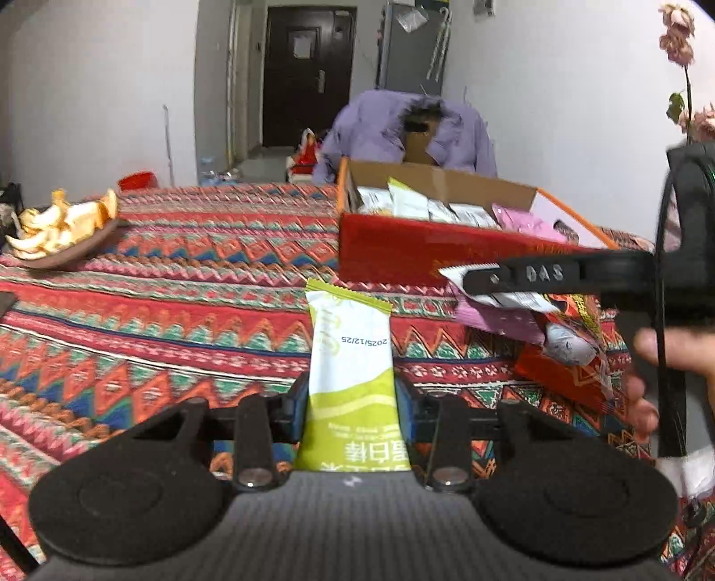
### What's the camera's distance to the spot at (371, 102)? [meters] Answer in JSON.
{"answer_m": 1.015}

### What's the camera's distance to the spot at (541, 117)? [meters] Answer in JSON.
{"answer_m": 1.125}

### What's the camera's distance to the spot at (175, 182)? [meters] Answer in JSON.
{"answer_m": 2.352}

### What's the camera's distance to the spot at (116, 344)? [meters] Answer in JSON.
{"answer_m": 0.216}

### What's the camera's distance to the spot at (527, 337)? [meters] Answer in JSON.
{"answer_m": 0.227}

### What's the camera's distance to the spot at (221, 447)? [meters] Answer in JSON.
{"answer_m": 0.165}

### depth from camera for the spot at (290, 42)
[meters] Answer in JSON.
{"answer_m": 3.378}

